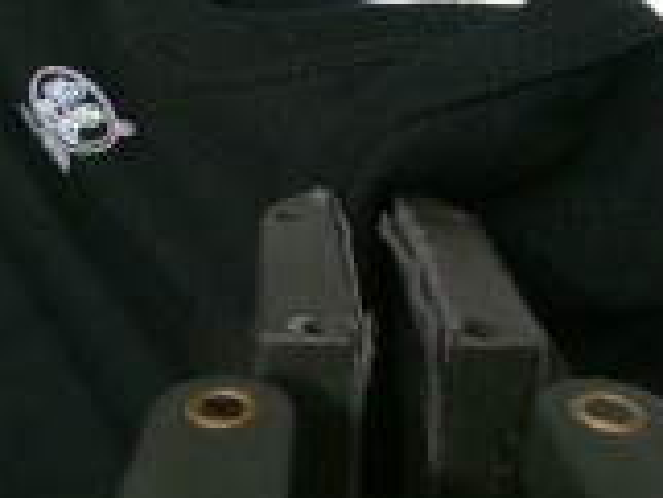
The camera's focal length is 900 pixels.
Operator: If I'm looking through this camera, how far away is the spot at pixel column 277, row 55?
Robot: 14.1 centimetres
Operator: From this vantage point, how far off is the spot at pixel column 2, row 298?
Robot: 19.3 centimetres
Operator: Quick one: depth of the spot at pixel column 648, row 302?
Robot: 10.4 centimetres
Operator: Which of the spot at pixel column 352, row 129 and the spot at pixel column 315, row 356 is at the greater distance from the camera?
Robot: the spot at pixel column 352, row 129
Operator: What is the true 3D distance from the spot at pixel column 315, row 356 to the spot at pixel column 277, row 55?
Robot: 7.5 centimetres
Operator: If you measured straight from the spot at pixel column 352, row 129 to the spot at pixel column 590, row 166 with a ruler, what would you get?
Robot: 2.9 centimetres
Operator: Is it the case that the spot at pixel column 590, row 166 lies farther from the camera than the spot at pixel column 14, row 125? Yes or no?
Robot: no
